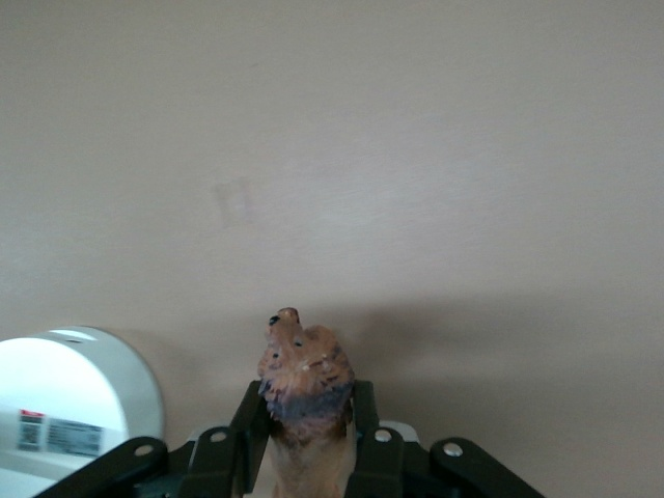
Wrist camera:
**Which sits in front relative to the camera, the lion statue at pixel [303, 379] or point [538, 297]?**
The lion statue at pixel [303, 379] is in front.

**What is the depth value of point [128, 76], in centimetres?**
Roughly 25.4 centimetres.

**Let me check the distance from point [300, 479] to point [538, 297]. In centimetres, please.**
About 16.4 centimetres apart.

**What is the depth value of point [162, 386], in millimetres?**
About 252 millimetres from the camera.

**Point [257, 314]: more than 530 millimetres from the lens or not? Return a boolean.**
false

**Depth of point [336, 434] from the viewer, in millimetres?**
About 141 millimetres.

